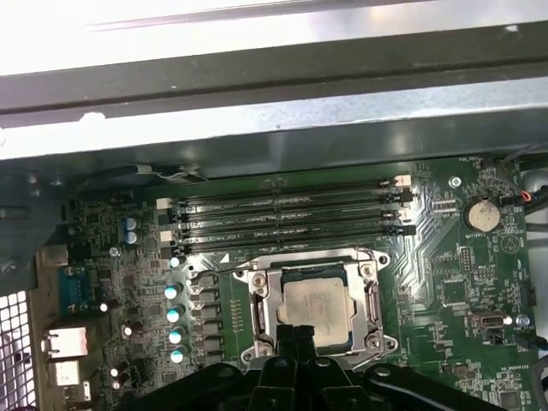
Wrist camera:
The spot at pixel [333, 248] lies at roughly 22.1 cm from the camera.
Looking through the camera, the spot at pixel [115, 265] is about 22.5 cm away.
Measured from the camera, the farther of the spot at pixel [523, 365] and the spot at pixel [258, 89] is the spot at pixel [523, 365].
The camera sees the spot at pixel [231, 292] at a depth of 22.3 cm.
The spot at pixel [115, 265] lies at a distance from the spot at pixel [523, 365] of about 27.7 cm.
